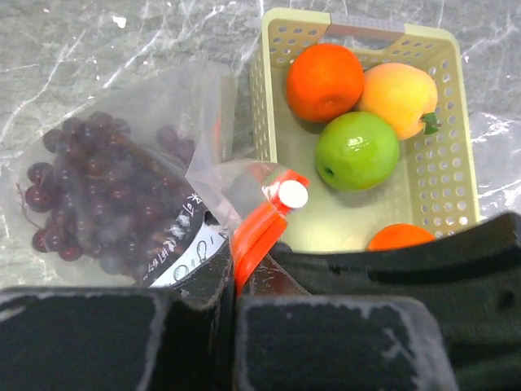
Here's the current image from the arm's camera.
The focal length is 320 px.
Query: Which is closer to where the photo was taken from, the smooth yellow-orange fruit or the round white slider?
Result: round white slider
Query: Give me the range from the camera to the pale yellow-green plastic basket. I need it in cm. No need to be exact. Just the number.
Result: 32
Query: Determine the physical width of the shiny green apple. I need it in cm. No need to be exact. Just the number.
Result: 8
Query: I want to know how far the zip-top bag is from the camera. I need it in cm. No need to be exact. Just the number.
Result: 32
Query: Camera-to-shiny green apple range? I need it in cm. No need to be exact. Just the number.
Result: 29
